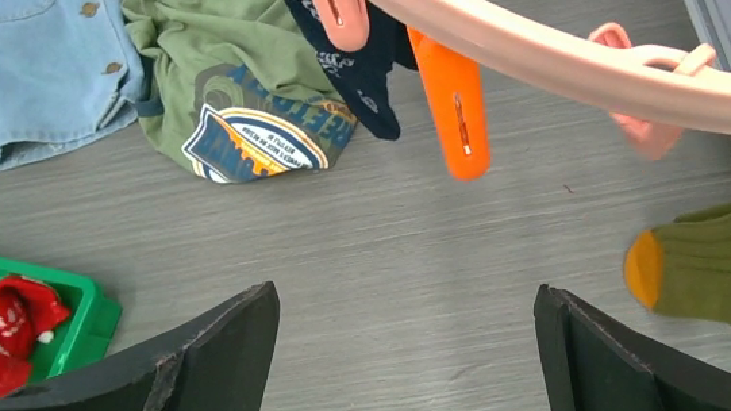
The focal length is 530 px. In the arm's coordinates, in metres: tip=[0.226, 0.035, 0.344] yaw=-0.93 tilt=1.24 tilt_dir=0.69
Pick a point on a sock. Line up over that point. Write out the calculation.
Sock: at (680, 276)
Where the gripper would land: (473, 392)
Error right in the picture ≈ 0.169 m
Error up in the picture ≈ 0.082 m
Picture right, in the arm's axes = (cos(yaw), sin(yaw)) = (cos(-0.93), sin(-0.93)) = (0.598, -0.802)
Picture up, in the arm's axes = (-sin(yaw), cos(yaw)) = (0.802, 0.598)
Move = error right * picture right + error up * picture up = 0.169 * (0.598, -0.802) + 0.082 * (0.802, 0.598) = (0.167, -0.087) m
New position = tip + move = (0.226, 0.035) + (0.167, -0.087) = (0.393, -0.052) m
Length of the move = sqrt(0.167^2 + (-0.087)^2) = 0.188 m
Already lined up (within 0.02 m)? 0.188 >= 0.02, so no
